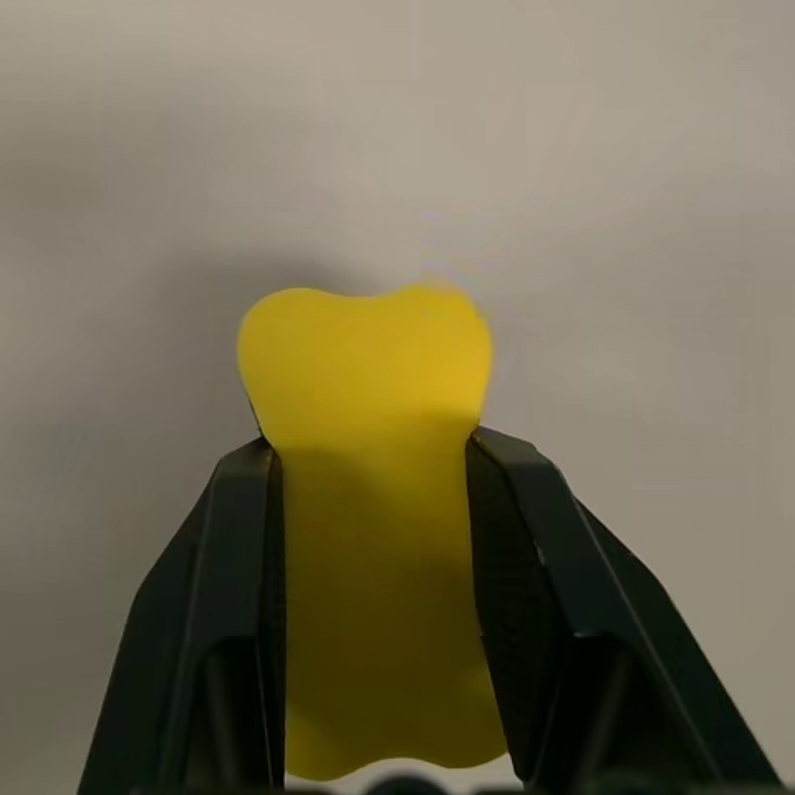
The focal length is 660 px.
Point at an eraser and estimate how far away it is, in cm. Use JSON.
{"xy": [368, 499], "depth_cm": 8.8}
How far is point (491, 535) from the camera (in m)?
0.079
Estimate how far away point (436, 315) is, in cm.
9.6
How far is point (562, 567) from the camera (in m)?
0.065
